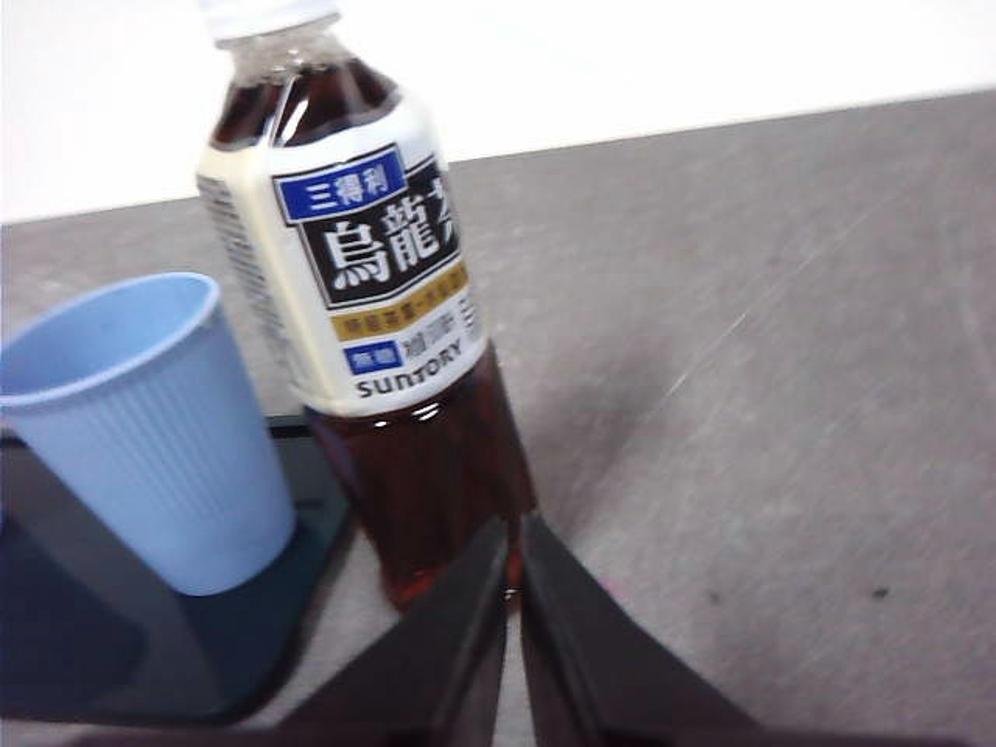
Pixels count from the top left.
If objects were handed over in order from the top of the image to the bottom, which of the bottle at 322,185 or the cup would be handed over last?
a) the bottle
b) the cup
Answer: b
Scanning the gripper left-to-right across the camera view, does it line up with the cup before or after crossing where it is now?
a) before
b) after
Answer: a
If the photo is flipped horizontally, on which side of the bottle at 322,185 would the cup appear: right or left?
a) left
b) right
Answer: b
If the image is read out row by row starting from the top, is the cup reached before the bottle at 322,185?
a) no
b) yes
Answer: a
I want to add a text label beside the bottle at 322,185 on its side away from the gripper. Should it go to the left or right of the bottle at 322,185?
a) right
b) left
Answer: b
